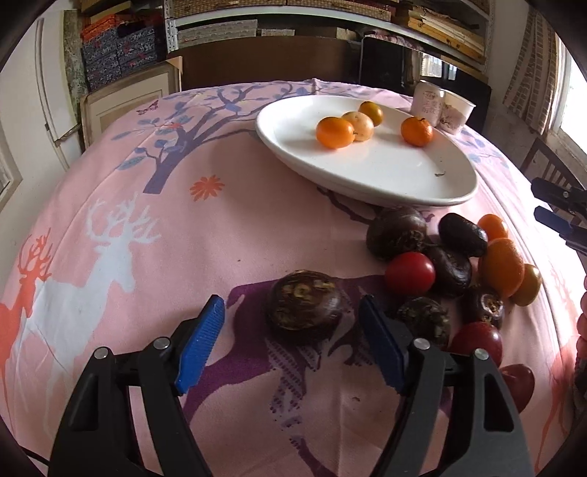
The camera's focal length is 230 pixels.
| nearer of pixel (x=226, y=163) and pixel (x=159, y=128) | Pixel (x=226, y=163) |
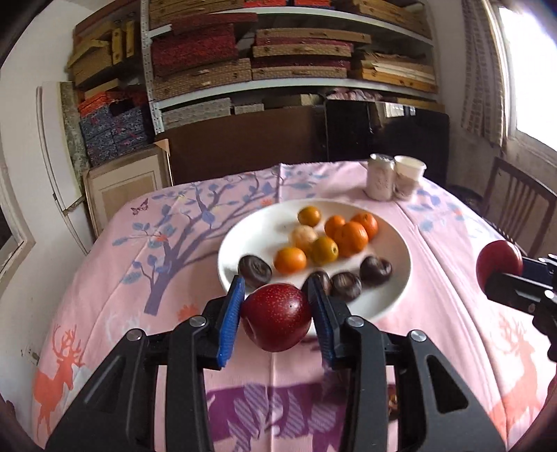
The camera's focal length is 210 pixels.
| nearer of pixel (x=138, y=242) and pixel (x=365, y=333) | Pixel (x=365, y=333) |
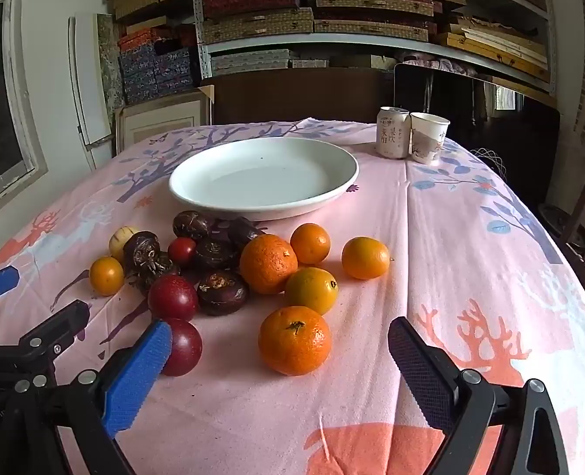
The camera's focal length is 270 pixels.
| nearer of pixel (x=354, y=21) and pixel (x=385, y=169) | Pixel (x=385, y=169) |
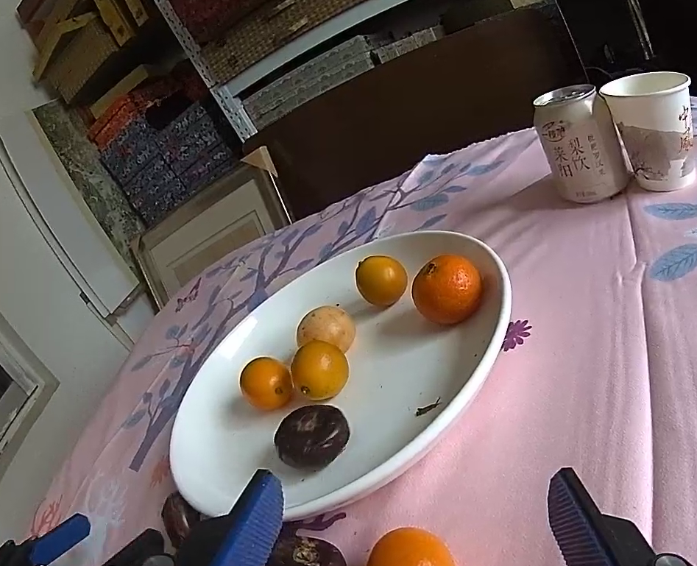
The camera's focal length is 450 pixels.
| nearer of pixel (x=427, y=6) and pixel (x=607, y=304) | Pixel (x=607, y=304) |
